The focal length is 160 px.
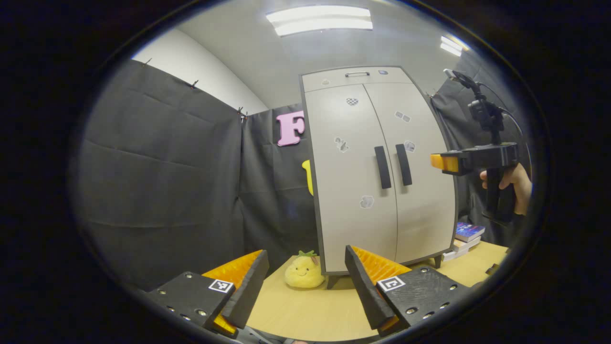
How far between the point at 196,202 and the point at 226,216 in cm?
28.6

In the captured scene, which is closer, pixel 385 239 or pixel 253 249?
pixel 385 239

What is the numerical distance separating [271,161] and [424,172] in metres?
1.03

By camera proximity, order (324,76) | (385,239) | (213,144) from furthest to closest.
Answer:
1. (213,144)
2. (324,76)
3. (385,239)

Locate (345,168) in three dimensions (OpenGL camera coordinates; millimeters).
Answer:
(136, 28, -502)

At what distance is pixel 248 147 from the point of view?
123.7cm

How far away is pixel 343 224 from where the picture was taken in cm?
47.7

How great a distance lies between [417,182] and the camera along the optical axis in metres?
0.42

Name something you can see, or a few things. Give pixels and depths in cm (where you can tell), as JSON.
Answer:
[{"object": "bench", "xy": [310, 310]}, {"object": "yellow plush toy", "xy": [304, 271], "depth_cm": 59.8}]

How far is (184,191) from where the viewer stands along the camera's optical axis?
2.248 ft

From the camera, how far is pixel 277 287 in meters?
0.60

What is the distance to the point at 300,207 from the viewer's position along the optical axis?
1.08 meters

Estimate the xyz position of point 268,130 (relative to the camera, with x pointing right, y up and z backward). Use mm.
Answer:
(-321, 442, -1241)

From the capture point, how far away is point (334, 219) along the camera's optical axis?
48.9cm

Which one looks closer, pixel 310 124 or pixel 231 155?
pixel 310 124

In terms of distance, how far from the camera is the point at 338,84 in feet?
1.83

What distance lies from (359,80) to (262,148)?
939 millimetres

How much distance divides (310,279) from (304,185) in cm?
71.6
